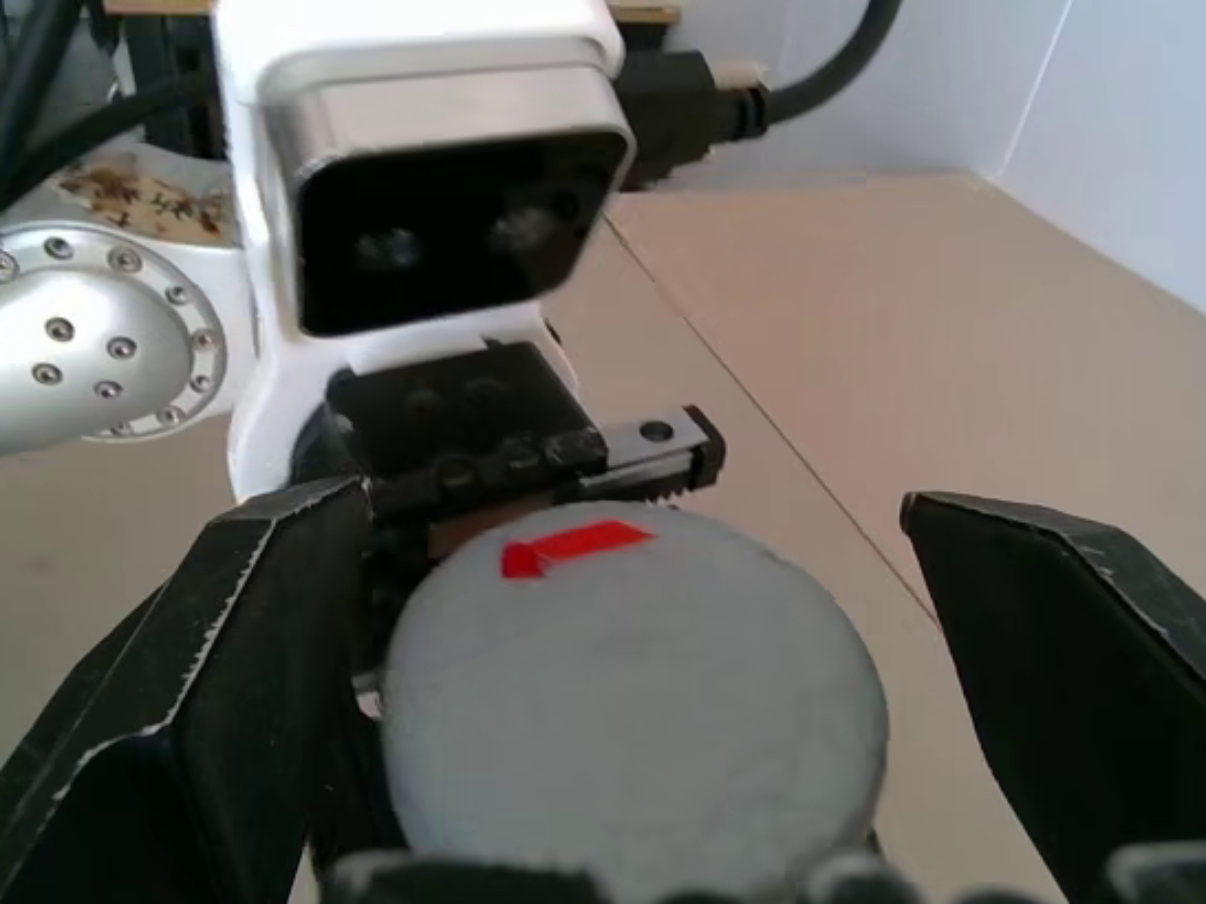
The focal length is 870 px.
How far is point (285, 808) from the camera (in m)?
0.07
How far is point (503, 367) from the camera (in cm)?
14.4
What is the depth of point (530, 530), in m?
0.10
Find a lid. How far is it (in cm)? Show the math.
Location: (638, 715)
Edges: (393, 635), (883, 779)
Size in pixels = √((883 - 393)² + (779 - 635)²) = 511 px
Physical size ≈ 5.0 cm
Depth = focal length · physical size / size in pixels = 870 · 5.0 / 511 = 8.5 cm
